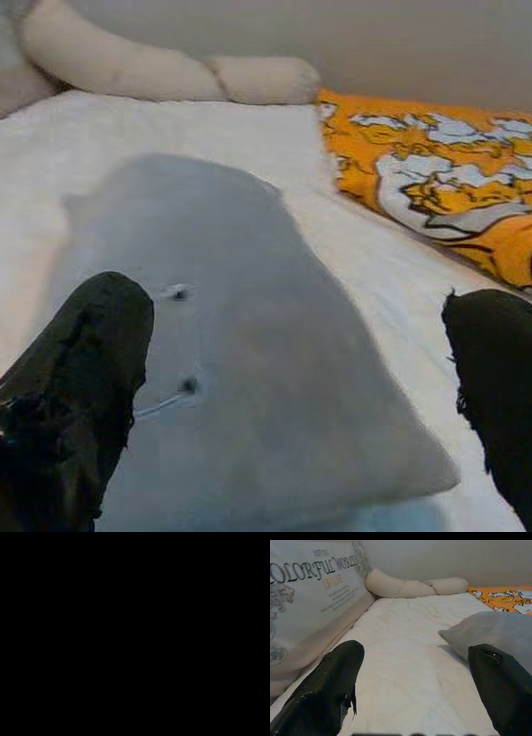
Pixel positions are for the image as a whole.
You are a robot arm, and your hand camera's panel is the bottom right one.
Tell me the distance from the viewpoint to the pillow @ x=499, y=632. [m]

0.372 m.

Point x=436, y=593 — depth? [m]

1.203 m.

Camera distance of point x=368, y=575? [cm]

117.8 cm.

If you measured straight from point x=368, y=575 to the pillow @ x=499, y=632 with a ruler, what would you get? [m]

1.017 m.

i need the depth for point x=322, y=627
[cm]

64.0 cm.

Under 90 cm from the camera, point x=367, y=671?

Yep.

